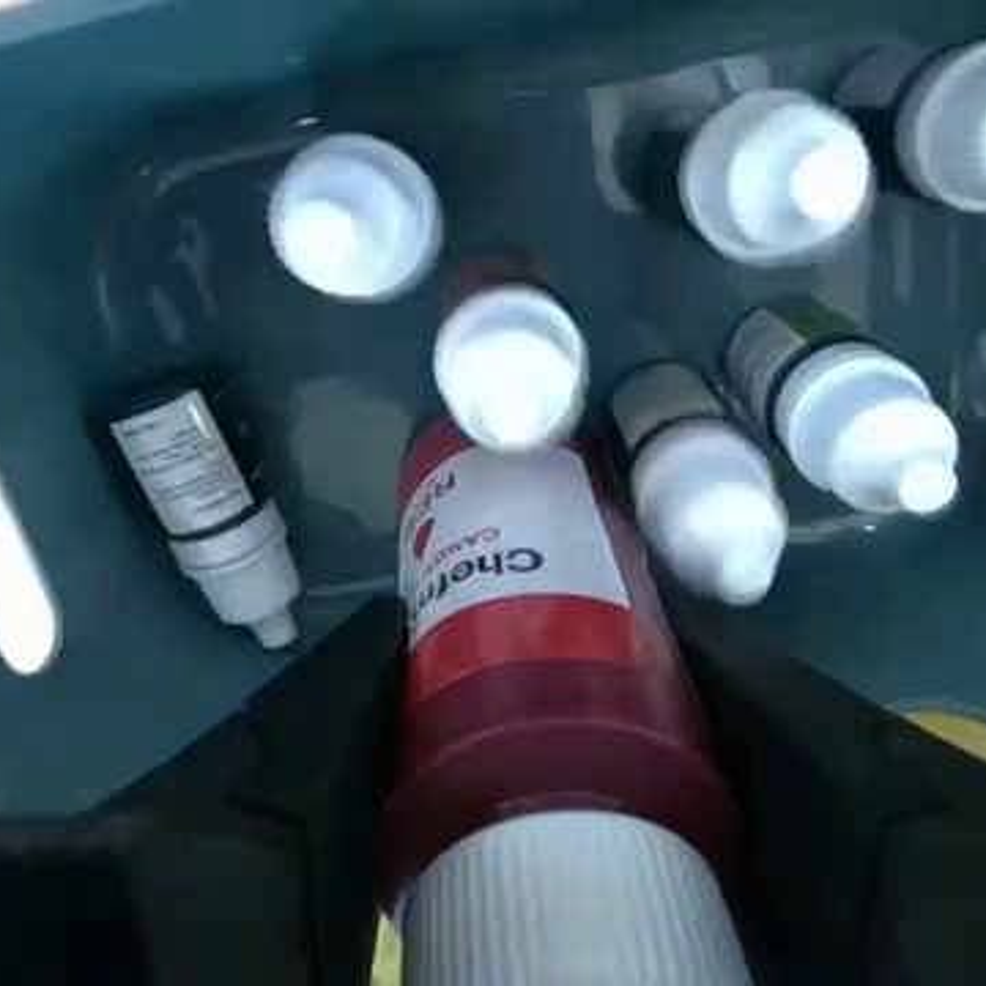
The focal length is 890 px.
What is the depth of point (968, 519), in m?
0.131
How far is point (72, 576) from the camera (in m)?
0.124
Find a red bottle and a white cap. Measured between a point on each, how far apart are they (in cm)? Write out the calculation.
Red bottle: pixel (554, 716), depth ≈ 7.5 cm
White cap: pixel (565, 899), depth ≈ 6.5 cm
Gap in the image plane ≈ 1.1 cm
Depth gap = 7.5 - 6.5 = 1.0 cm
Total distance = √(gap in the image plane² + depth gap²) = √(1.1² + 1.0²) = 1.5 cm
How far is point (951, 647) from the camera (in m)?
0.119
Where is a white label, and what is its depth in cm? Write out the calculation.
Position in the image: (171, 439)
Opposite edges: (154, 408), (214, 524)
Span in the image = √((214 - 154)² + (524 - 408)²) = 131 px
Actual span ≈ 1.9 cm
Distance = focal length · actual span / span in the image = 890 · 1.9 / 131 = 12.9 cm
